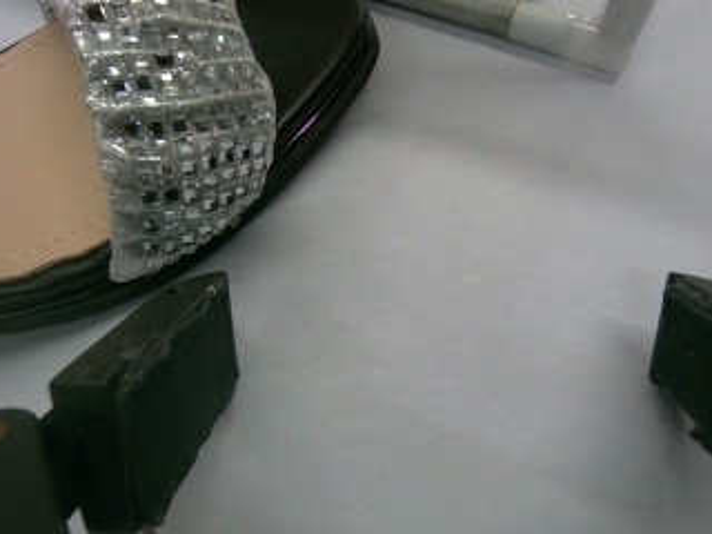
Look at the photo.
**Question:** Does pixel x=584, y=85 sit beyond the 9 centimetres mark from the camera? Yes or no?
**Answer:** yes

